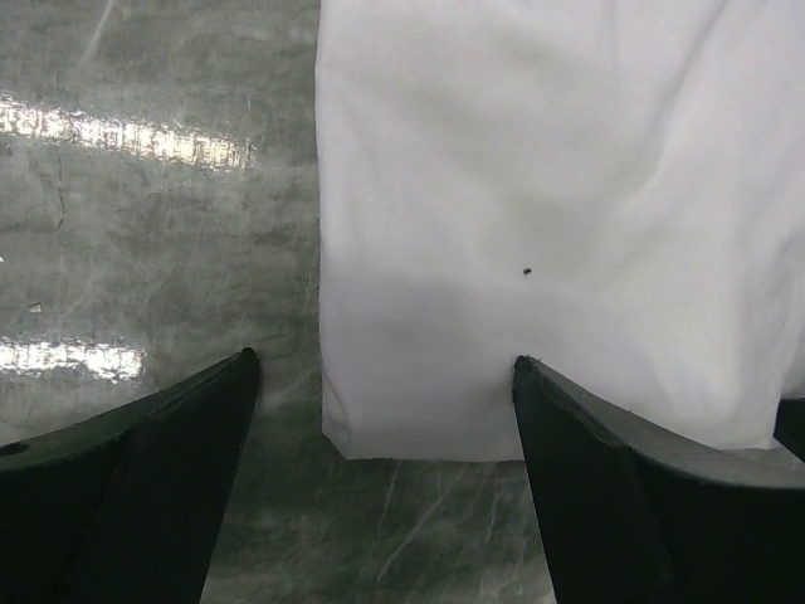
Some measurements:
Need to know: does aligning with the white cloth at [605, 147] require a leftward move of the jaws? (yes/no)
No.
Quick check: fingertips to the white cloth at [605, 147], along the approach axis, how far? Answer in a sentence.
Counting only the direction the gripper points, the white cloth at [605, 147] is ahead of the jaw tips by 0.060 m.
